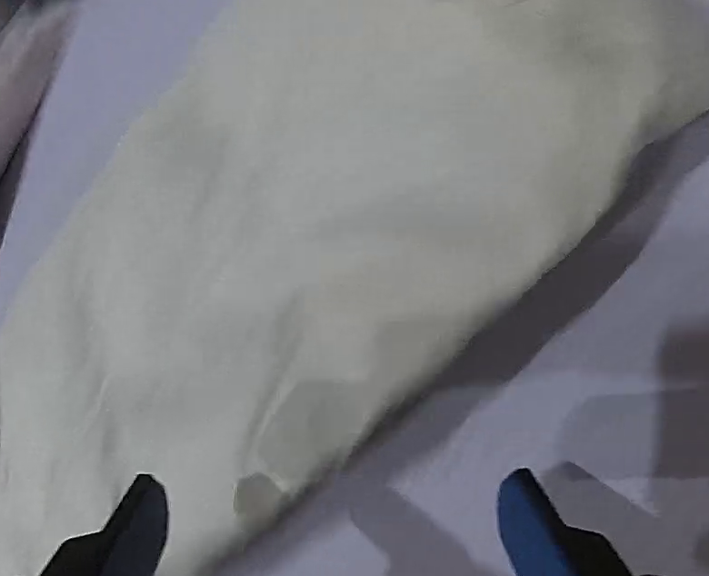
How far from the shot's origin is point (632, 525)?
0.128 metres

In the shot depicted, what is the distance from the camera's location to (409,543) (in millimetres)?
161

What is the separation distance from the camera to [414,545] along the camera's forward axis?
0.161m

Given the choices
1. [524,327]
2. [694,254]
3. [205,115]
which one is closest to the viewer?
[694,254]

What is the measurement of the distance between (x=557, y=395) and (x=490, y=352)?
24 millimetres

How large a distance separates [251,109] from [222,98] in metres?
0.020

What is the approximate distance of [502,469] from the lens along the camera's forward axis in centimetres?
15.0

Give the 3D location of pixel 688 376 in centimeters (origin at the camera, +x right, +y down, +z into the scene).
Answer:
(8.8, 2.1, 12.7)

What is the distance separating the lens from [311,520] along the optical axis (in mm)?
181

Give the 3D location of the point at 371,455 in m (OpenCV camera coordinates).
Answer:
(0.006, 0.053, 0.172)

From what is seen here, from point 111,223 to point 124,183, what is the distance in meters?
0.019

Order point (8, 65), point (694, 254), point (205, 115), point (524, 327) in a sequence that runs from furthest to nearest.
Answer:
1. point (8, 65)
2. point (205, 115)
3. point (524, 327)
4. point (694, 254)

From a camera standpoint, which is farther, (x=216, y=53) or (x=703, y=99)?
(x=216, y=53)

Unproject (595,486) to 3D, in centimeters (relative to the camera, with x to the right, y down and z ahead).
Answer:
(6.6, 5.3, 13.5)

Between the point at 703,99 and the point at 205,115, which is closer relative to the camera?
the point at 703,99

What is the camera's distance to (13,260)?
1.132 feet

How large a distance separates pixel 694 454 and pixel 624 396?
2.6 cm

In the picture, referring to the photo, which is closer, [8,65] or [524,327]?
[524,327]

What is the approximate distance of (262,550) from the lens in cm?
19.1

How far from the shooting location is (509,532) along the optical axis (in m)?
0.103

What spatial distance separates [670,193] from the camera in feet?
0.445

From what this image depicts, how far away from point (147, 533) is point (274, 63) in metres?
0.156
